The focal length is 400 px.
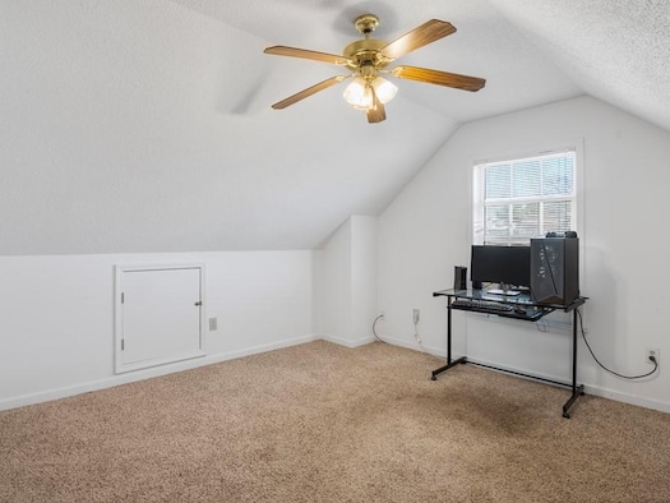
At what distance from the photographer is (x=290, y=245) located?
4432 millimetres

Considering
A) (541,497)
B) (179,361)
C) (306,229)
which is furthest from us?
(306,229)

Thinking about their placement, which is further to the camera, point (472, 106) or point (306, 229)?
point (306, 229)

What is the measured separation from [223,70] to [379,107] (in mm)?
961

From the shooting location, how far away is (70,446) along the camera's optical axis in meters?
2.23

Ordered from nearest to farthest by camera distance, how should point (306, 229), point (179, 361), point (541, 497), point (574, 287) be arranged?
1. point (541, 497)
2. point (574, 287)
3. point (179, 361)
4. point (306, 229)

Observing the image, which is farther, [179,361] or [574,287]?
[179,361]

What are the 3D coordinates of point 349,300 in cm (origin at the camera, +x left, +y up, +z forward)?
(-15, -55, 446)

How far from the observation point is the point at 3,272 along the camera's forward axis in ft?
8.84

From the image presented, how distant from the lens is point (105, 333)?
10.4 ft

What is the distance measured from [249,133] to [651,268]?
3049mm

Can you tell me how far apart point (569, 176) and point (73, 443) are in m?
4.05

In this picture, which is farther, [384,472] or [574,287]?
[574,287]

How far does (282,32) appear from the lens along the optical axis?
7.35ft

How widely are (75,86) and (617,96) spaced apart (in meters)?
3.21

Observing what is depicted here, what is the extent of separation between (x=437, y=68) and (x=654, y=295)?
2242mm

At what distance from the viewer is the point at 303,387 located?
3253 millimetres

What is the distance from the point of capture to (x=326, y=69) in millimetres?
2633

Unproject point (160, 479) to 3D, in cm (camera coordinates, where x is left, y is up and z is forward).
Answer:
(88, -115, 196)

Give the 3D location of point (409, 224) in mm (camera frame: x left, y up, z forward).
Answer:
(-800, 297, 4417)

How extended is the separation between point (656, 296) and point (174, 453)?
3398mm

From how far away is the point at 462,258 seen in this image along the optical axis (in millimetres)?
3991

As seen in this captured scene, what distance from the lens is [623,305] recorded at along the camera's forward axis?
310 centimetres
